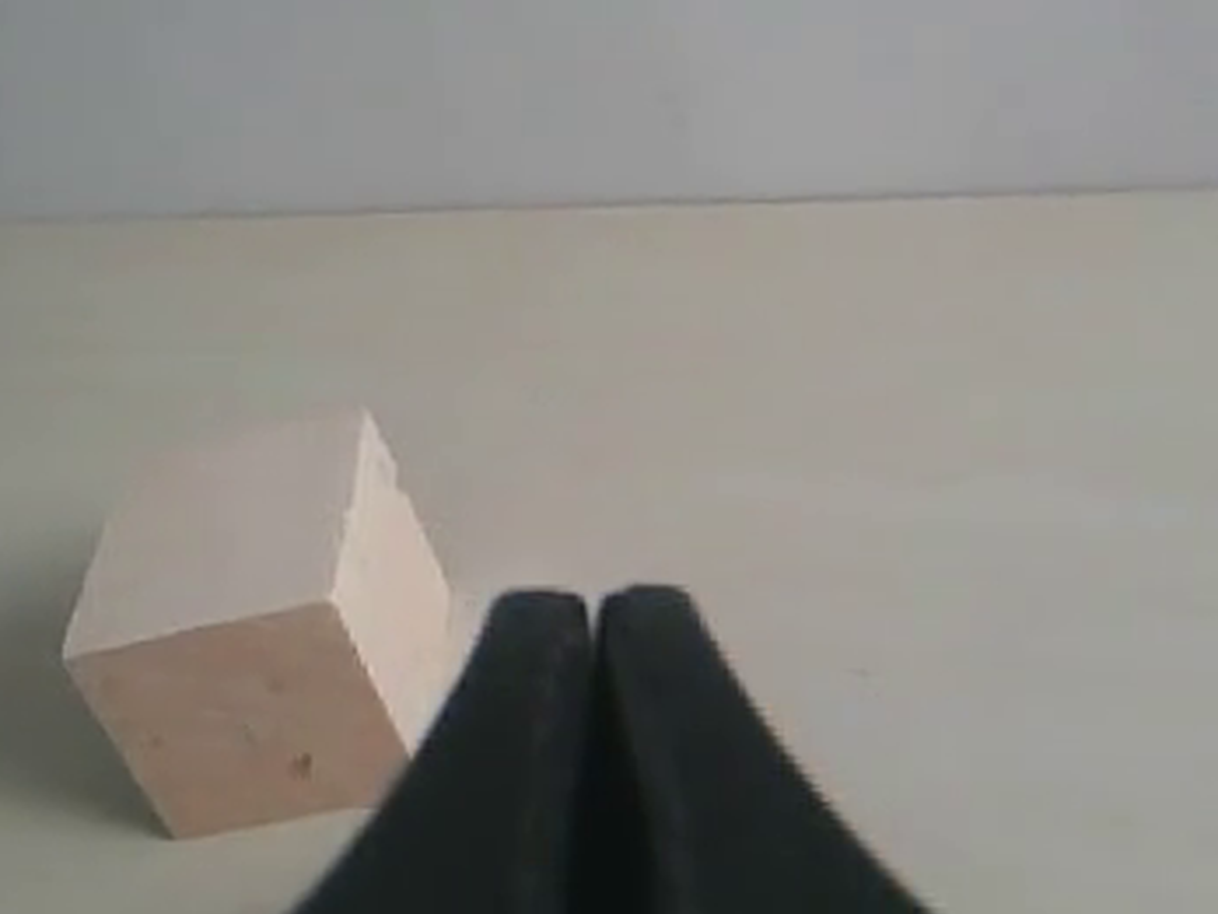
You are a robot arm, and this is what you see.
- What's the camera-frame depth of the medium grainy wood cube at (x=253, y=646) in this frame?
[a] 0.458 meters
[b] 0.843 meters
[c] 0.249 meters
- [a]
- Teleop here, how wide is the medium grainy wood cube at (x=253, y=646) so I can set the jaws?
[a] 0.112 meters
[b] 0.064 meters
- [a]
